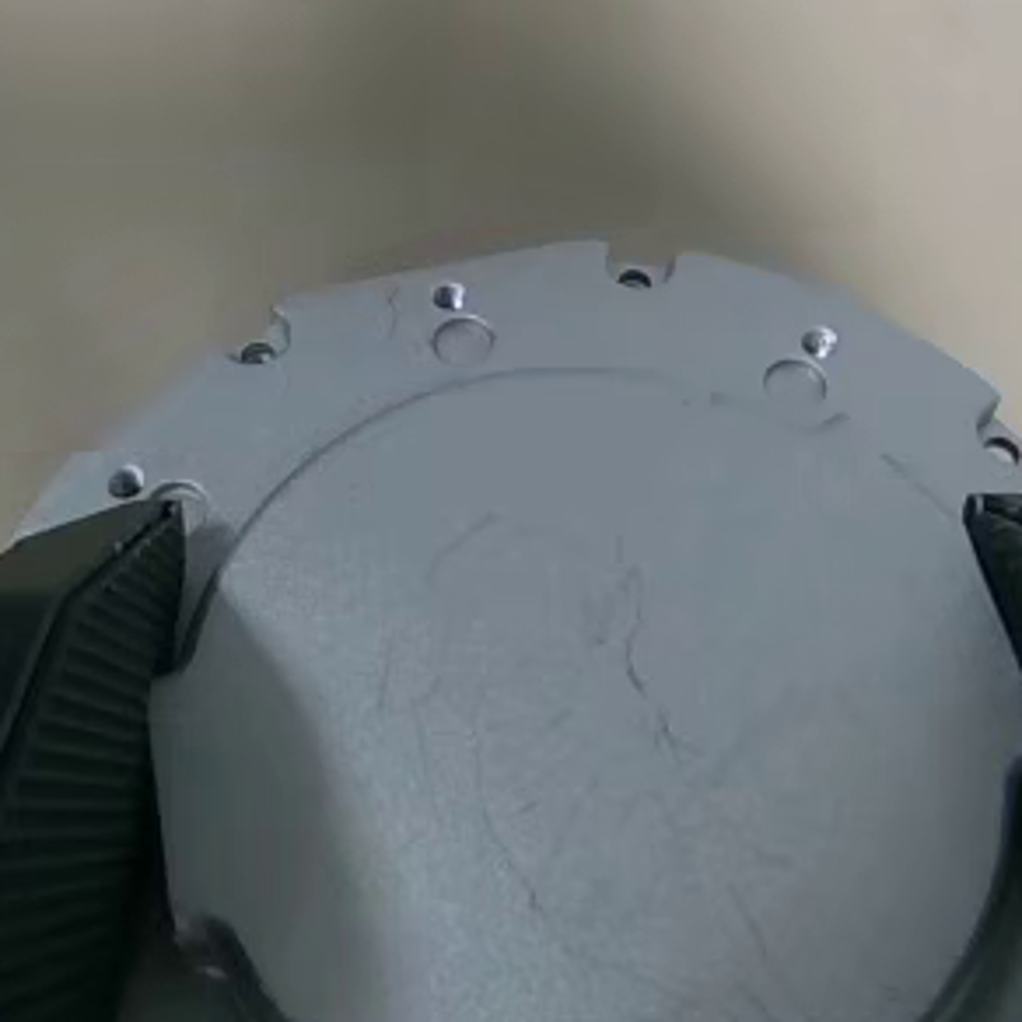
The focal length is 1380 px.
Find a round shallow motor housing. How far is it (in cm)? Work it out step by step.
Position in the image: (596, 726)
Edge pixels: (202, 606), (1004, 832)
Size in pixels = sqrt((1004 - 202)^2 + (832 - 606)^2) = 833 px
Real size: about 5.2 cm
Distance from the camera = focal length * real size / size in pixels = 1380 * 5.2 / 833 = 8.6 cm
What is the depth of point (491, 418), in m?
0.100
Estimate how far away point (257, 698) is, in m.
0.088
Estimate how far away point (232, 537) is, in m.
0.097
